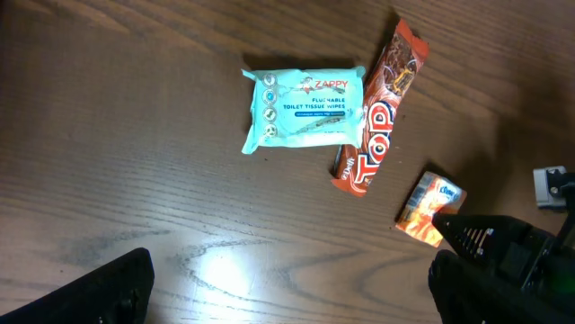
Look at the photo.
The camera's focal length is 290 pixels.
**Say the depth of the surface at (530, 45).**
~35 cm

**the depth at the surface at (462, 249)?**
~29 cm

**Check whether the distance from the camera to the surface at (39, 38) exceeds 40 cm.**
No

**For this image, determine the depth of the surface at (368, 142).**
~30 cm

